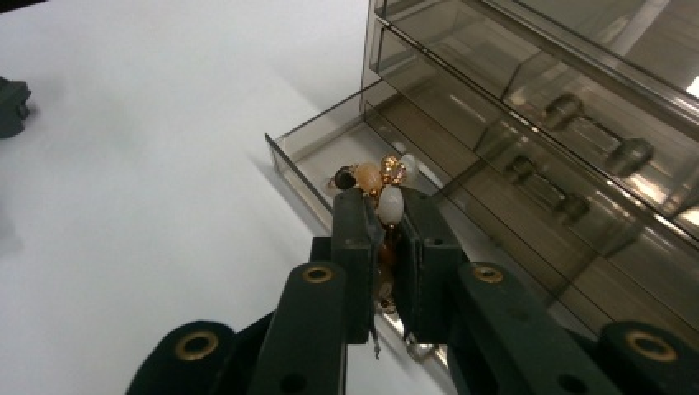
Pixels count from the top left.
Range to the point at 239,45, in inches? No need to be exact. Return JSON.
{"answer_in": 11}

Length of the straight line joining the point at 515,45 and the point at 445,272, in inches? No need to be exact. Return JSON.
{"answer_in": 4}

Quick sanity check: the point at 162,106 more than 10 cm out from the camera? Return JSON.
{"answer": true}

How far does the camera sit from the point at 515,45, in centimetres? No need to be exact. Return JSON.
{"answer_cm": 14}

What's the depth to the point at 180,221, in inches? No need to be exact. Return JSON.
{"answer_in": 8}

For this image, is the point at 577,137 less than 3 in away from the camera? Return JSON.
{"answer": false}

